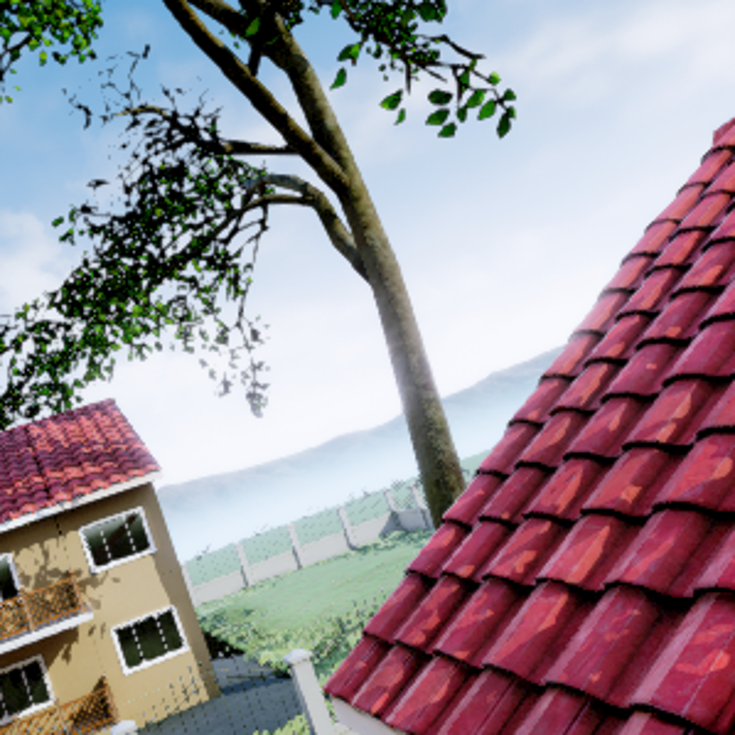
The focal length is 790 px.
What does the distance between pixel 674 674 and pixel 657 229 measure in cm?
488

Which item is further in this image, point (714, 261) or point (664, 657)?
point (714, 261)

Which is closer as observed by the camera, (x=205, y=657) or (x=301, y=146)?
(x=301, y=146)

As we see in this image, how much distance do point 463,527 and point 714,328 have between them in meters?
2.08

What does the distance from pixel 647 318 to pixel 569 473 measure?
1655 mm

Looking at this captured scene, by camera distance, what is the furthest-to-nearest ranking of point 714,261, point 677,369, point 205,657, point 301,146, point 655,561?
point 205,657, point 301,146, point 714,261, point 677,369, point 655,561

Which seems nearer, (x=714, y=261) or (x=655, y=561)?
(x=655, y=561)

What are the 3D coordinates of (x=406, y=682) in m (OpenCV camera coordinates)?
(0.20, 1.95, 4.93)

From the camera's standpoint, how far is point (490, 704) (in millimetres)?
4013

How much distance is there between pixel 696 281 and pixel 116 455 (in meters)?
20.2

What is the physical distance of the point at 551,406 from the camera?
6.42 m

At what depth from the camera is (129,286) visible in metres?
21.5

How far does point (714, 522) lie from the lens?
396 centimetres

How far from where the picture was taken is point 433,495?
21.1 meters

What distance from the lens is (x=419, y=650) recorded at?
16.5 ft

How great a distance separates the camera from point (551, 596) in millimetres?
4327

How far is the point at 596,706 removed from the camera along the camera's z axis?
11.7ft

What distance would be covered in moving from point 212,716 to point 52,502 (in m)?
7.30

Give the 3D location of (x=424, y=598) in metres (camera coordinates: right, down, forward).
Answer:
(0.34, 1.63, 5.65)

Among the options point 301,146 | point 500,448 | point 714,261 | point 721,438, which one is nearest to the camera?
point 721,438

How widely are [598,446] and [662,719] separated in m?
2.24

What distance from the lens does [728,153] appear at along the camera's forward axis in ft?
25.4

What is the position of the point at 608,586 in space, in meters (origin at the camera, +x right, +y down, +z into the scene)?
(1.09, 1.06, 4.05)
